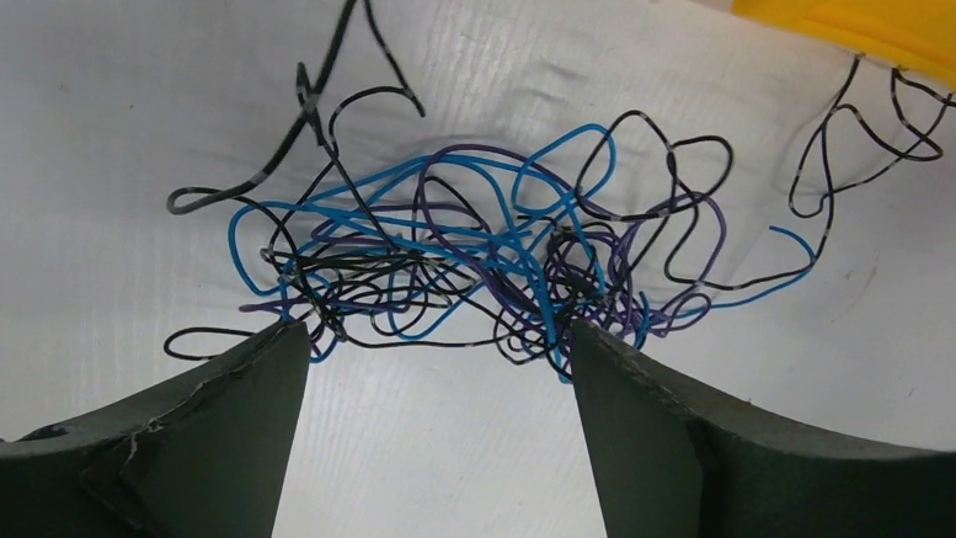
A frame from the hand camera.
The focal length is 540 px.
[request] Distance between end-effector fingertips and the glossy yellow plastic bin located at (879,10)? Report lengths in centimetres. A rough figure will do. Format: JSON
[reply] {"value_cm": 15}
